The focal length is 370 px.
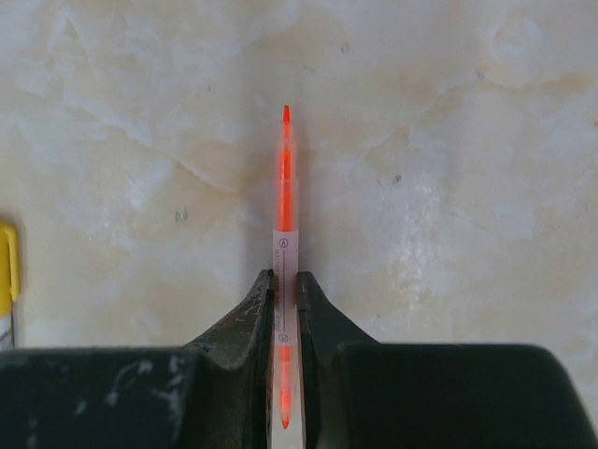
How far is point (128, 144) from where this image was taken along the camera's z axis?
0.467ft

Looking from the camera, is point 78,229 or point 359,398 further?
point 78,229

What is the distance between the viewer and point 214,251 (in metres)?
0.15

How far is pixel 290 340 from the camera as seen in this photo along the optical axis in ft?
0.49

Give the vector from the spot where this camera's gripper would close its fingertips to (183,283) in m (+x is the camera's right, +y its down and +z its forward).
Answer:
(-0.045, 0.004, 0.007)

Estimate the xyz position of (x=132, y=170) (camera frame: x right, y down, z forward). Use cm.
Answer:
(-6.6, -2.3, 14.5)

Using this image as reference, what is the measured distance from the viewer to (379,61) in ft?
0.43

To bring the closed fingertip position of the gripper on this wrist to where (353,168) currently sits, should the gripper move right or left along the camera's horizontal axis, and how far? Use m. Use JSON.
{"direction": "right", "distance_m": 0.025}

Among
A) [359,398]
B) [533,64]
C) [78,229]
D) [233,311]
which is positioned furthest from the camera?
[78,229]

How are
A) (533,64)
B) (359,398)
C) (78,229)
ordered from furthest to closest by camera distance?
(78,229), (533,64), (359,398)

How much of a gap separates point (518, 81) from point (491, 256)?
0.07m

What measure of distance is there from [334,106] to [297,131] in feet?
0.06

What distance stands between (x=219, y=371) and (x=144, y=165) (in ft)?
0.40

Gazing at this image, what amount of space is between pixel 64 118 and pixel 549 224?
0.20 metres

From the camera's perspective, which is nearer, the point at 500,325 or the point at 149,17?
the point at 149,17

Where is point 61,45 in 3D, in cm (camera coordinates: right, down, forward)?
(-8.8, -6.8, 13.4)

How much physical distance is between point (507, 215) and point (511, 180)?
0.046 feet

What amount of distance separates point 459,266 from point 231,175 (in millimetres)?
99

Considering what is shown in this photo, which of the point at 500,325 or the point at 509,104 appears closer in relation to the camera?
the point at 509,104

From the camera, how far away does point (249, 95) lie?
0.447ft

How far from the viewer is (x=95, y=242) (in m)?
0.15

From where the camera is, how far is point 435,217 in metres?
0.14

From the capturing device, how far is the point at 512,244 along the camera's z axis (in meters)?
0.15

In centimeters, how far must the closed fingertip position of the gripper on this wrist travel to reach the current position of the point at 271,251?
1.3

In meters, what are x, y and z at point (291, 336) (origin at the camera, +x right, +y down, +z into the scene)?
(-0.003, 0.044, 0.148)

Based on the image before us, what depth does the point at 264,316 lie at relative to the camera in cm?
9.8

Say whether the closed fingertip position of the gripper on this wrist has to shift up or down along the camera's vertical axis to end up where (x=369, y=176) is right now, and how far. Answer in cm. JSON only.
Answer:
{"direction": "up", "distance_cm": 4.0}
